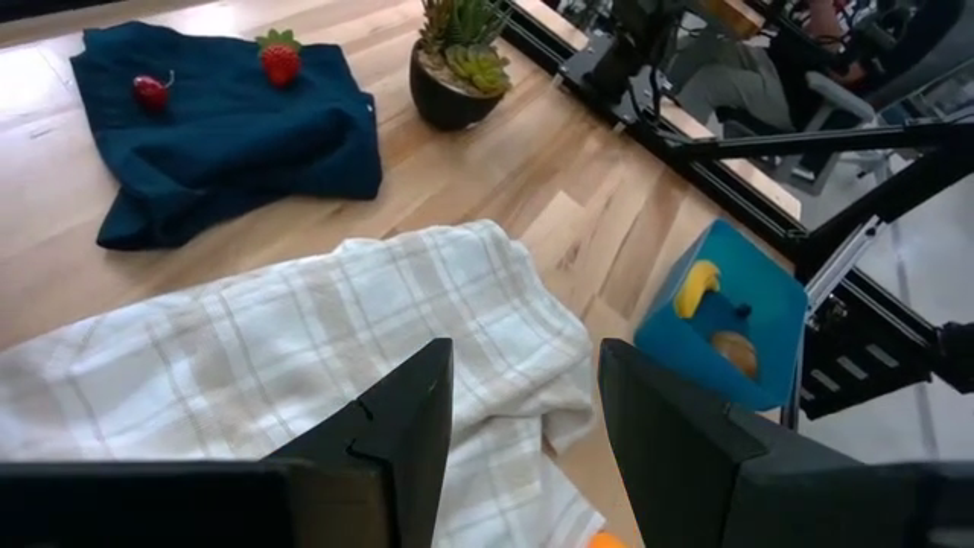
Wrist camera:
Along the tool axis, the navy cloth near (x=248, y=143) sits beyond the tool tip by 27 centimetres.
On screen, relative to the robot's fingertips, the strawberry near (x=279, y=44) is higher.
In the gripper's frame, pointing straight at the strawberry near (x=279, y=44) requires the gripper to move up.
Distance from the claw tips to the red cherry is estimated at 41 centimetres.
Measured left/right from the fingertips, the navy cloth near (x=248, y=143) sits 19 centimetres to the left.
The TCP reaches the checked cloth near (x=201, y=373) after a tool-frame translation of 17 centimetres to the left, 9 centimetres down and 14 centimetres forward.
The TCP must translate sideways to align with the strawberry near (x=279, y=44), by 20 centimetres to the left.
